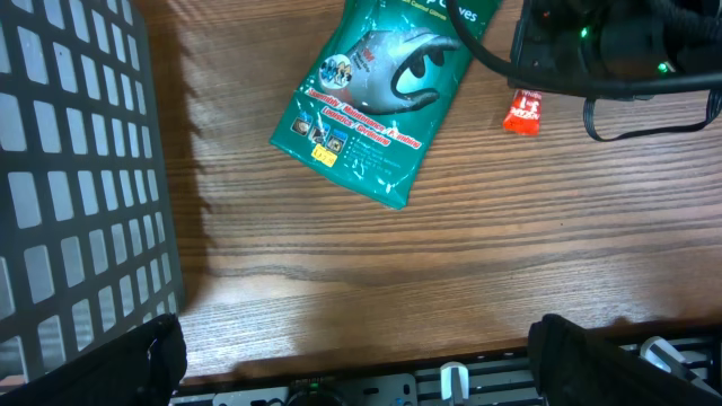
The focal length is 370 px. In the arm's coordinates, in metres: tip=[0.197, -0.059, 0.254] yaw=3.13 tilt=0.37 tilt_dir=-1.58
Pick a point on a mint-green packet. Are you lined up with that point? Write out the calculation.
Mint-green packet: pixel (362, 118)
Spot straight below the gripper: (360, 214)
Gap right in the image ≈ 0.001 m
Gap up in the image ≈ 0.090 m
Image right, in the arm's axes = (cos(yaw), sin(yaw)) = (cos(3.13), sin(3.13)) = (-1.000, 0.012)
Image up, in the arm's axes = (-sin(yaw), cos(yaw)) = (-0.012, -1.000)
Move = gap right × image right + gap up × image up = 0.001 × (-1.000, 0.012) + 0.090 × (-0.012, -1.000) = (-0.002, -0.090) m
Goal = tip + move = (0.197, -0.059) + (-0.002, -0.090) = (0.195, -0.149) m
Distance to move = √((-0.002)² + (-0.090)²) = 0.090 m
Lined up (within 0.02 m)? 0.090 ≥ 0.02, so no
